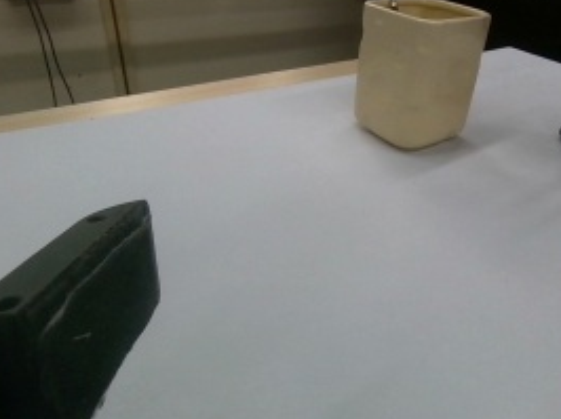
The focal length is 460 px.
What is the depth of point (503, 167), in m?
0.373
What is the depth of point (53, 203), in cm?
29.7
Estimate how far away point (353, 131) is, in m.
0.414
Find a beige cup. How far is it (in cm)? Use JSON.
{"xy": [422, 38], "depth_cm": 33.2}
